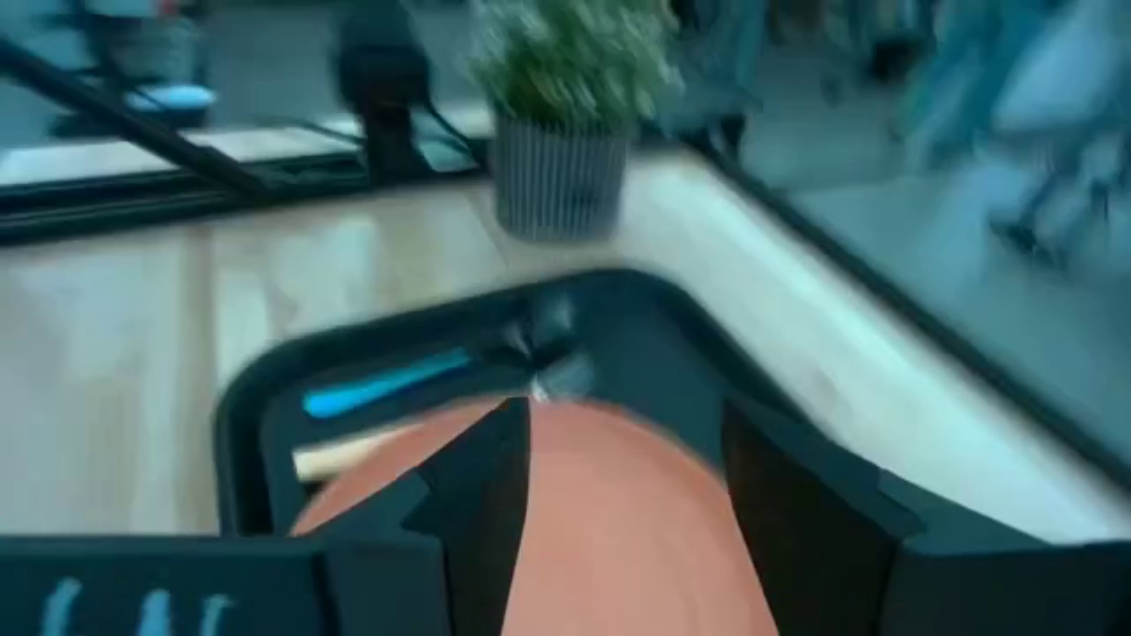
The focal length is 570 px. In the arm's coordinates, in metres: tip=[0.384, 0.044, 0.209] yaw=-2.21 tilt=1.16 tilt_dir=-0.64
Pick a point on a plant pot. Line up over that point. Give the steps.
Plant pot: pixel (555, 166)
Where the gripper would land: below the picture
Offset right in the picture ≈ -0.022 m
Offset up in the picture ≈ 0.358 m
Picture right, in the arm's axes = (cos(yaw), sin(yaw)) = (cos(-2.21), sin(-2.21)) = (-0.597, -0.803)
Picture up, in the arm's axes = (-sin(yaw), cos(yaw)) = (0.803, -0.597)
Move = offset right × picture right + offset up × picture up = -0.022 × (-0.597, -0.803) + 0.358 × (0.803, -0.597) = (0.301, -0.196) m
Target = tip + move = (0.384, 0.044) + (0.301, -0.196) = (0.685, -0.152) m
Length of the move = √(0.301² + (-0.196)²) = 0.359 m
Already lined up (within 0.02 m)? 0.359 ≥ 0.02, so no
